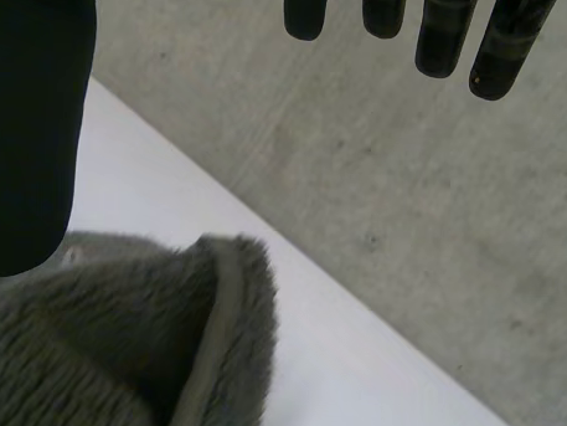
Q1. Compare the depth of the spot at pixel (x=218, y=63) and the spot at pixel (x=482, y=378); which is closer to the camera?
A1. The spot at pixel (x=482, y=378) is closer to the camera.

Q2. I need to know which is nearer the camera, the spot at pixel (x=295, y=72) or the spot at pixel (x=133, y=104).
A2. The spot at pixel (x=295, y=72) is closest.

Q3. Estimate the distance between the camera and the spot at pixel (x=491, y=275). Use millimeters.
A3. Approximately 601mm.

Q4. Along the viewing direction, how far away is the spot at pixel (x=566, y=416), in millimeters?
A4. Close to 586mm.

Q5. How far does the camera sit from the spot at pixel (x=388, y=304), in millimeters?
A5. About 652mm.

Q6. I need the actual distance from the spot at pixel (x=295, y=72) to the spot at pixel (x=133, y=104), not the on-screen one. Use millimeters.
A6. Roughly 275mm in a straight line.

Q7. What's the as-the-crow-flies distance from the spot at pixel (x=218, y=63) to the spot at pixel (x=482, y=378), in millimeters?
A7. Close to 557mm.

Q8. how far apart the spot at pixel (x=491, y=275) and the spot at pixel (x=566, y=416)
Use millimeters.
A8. roughly 190mm

